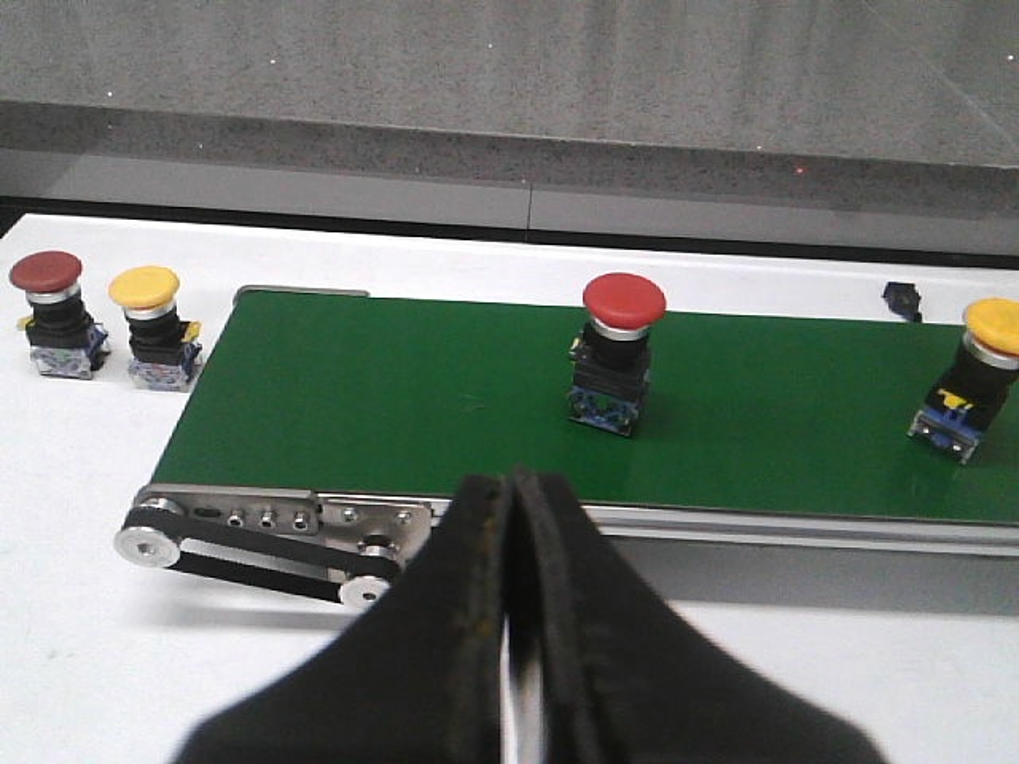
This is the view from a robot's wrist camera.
> If you reflected this image in a mirror held along its side edge, would the reflection show the yellow button at column 144, row 287 to the right or left of the red button at column 624, row 301?
Right
> After a left-right flip of the picture, where would the yellow button at column 144, row 287 sit relative to the red button at column 624, row 301: right or left?
Right
